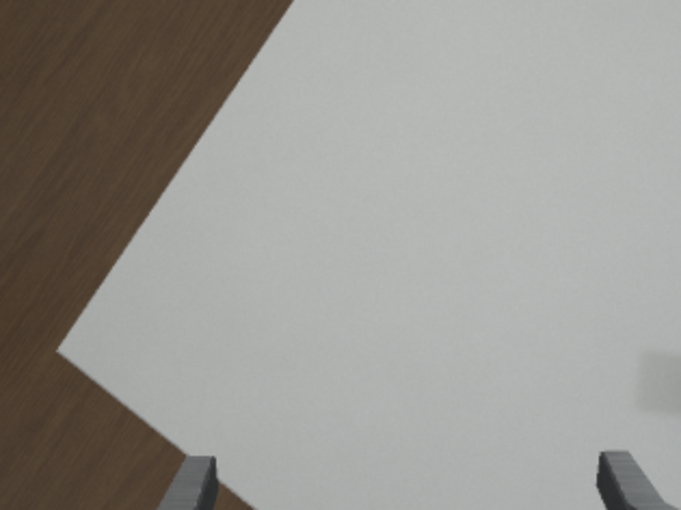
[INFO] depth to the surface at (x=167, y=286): 0.513 m.
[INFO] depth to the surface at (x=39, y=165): 1.619 m.
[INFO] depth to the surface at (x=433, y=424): 0.453 m.
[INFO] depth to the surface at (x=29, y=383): 1.535 m.
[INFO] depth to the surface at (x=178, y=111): 1.561 m.
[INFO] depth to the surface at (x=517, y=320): 0.452 m.
